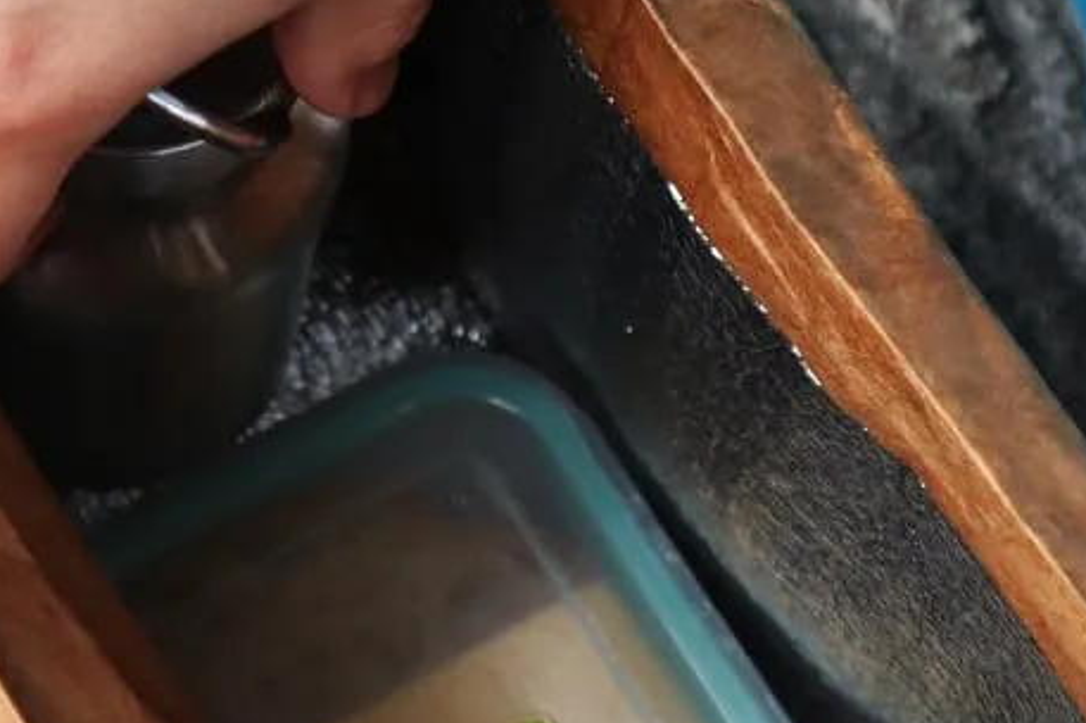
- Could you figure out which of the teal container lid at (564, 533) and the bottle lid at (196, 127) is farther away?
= teal container lid
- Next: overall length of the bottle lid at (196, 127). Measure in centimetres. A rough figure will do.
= 4
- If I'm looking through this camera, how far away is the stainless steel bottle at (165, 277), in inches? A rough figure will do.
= 27
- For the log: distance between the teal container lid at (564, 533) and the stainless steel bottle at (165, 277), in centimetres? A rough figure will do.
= 11
